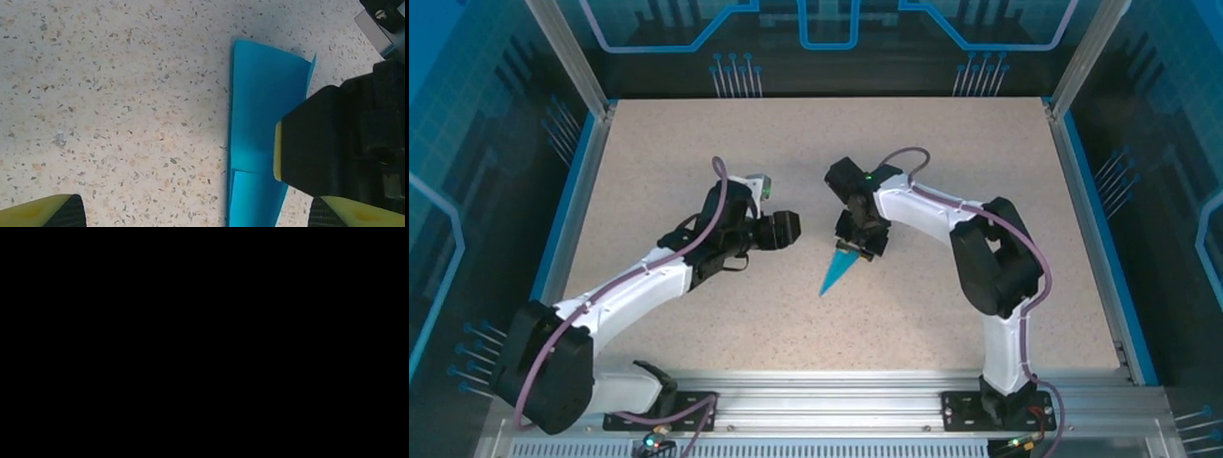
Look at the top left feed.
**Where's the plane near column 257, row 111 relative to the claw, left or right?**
right

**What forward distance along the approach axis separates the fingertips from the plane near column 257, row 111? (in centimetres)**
17.1

